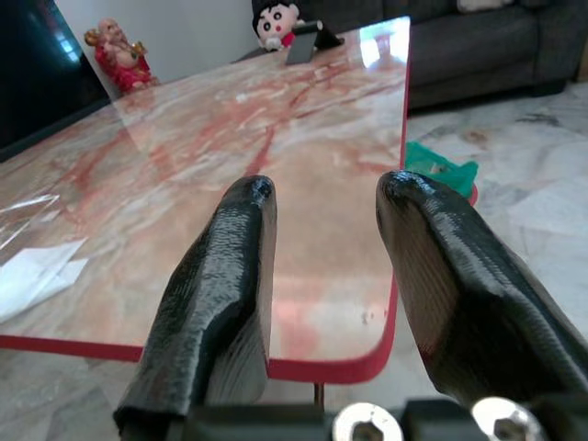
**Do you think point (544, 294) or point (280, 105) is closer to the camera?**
Point (544, 294)

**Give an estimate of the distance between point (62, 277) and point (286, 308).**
21.0 cm

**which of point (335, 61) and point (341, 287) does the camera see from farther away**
Point (335, 61)

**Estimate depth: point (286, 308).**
20.8 cm

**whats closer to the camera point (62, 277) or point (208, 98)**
Point (62, 277)

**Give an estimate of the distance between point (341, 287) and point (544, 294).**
14.9 cm

